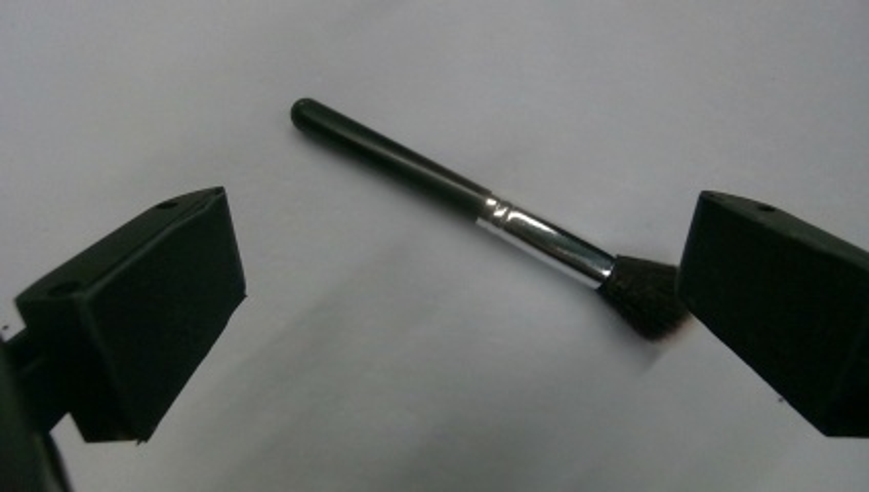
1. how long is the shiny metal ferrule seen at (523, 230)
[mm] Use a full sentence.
End to end, the shiny metal ferrule seen at (523, 230) spans about 45 mm.
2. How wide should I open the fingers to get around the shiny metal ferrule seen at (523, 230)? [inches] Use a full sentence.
The physical width of the shiny metal ferrule seen at (523, 230) comes out to 0.5 in.
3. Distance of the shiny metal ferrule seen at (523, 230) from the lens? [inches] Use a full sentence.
Seen from the camera, the shiny metal ferrule seen at (523, 230) lies at a depth of 5.8 in.
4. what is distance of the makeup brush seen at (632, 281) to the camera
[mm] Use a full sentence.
In camera coordinates, the makeup brush seen at (632, 281) has a depth of 144 mm.
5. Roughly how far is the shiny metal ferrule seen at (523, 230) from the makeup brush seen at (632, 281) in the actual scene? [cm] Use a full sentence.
In the real scene, the shiny metal ferrule seen at (523, 230) and the makeup brush seen at (632, 281) are separated by 3.9 cm, point to point.
